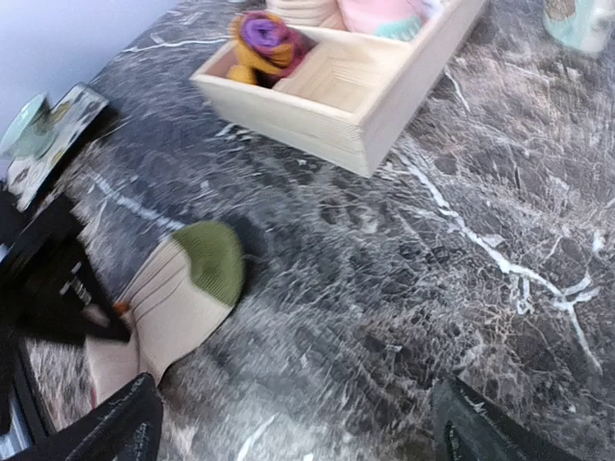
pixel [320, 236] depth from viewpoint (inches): 8.1
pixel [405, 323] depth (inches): 6.6
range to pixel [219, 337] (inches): 7.7
